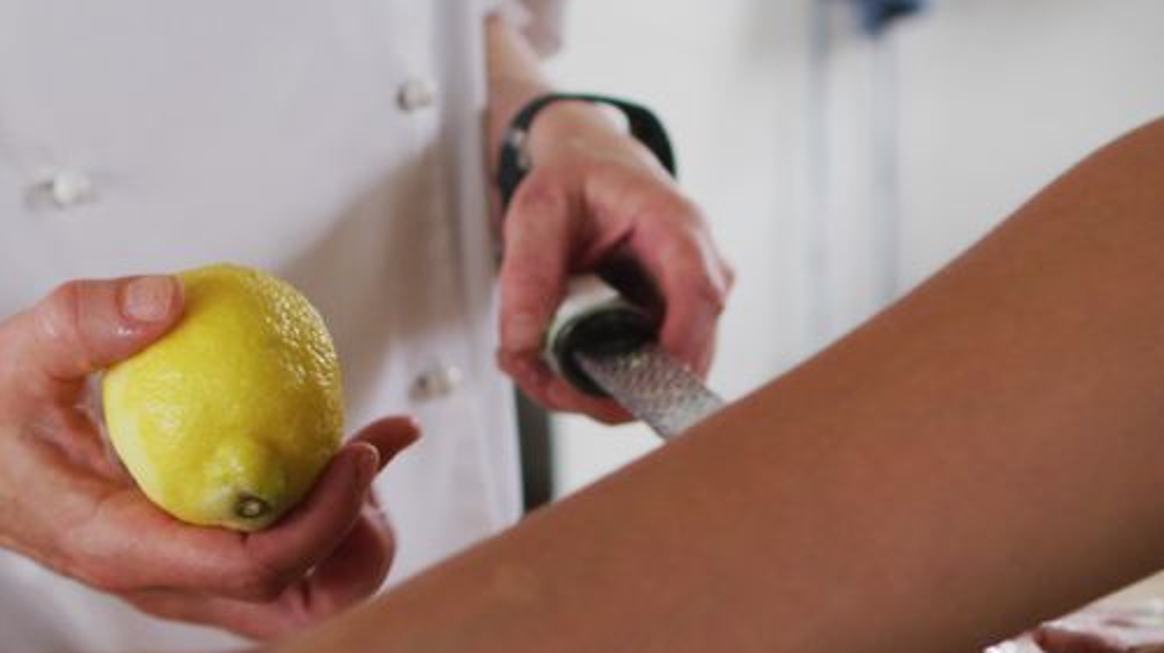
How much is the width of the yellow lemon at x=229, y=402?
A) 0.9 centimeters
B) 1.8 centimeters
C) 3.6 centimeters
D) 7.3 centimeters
D
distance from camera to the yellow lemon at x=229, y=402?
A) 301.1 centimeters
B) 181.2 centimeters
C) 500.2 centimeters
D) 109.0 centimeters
D
